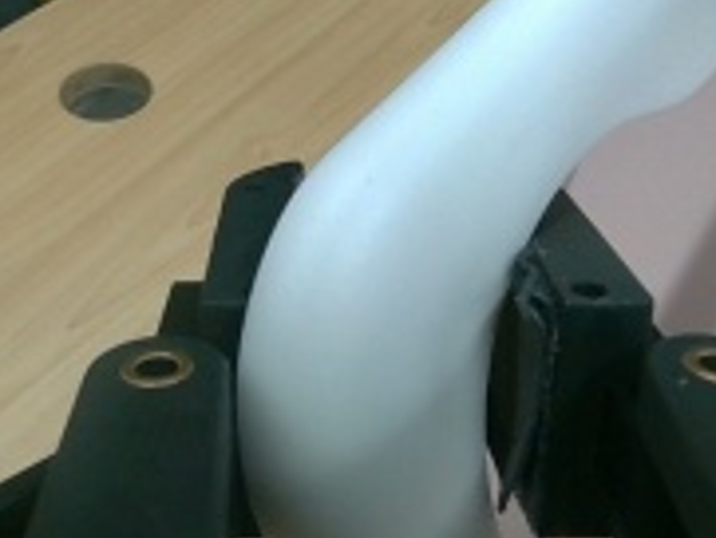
quick q: the handle at pixel (421, 274) under 5.1 cm from the cam? (Y/N)
Don't guess: give 'N/A' if it isn't shown.
N

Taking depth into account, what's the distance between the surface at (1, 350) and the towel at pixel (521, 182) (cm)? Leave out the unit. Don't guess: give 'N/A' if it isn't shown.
N/A

